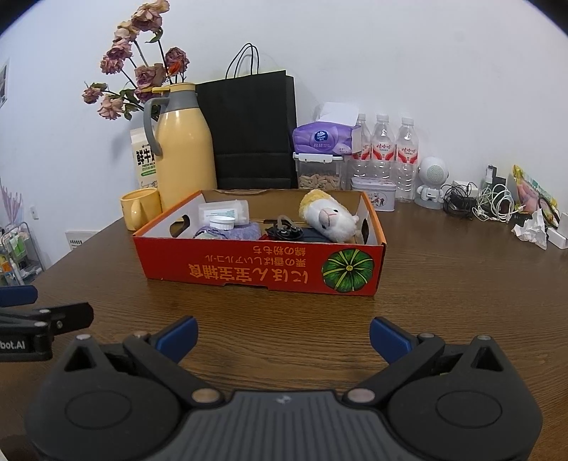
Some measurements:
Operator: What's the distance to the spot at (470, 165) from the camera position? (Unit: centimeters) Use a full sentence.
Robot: Along the camera's viewing axis, the spot at (470, 165) is 58.3 cm out.
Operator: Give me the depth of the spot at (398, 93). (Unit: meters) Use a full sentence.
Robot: Measured from the camera, the spot at (398, 93) is 0.543 m away.
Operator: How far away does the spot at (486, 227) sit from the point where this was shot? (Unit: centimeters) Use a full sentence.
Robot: The distance from the camera to the spot at (486, 227) is 49.6 cm.
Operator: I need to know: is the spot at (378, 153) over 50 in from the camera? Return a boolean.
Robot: false
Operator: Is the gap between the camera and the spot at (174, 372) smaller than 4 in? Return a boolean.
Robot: true
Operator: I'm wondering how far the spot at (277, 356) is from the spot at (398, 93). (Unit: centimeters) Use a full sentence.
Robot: The actual distance between the spot at (398, 93) and the spot at (277, 356) is close to 67.3 cm.
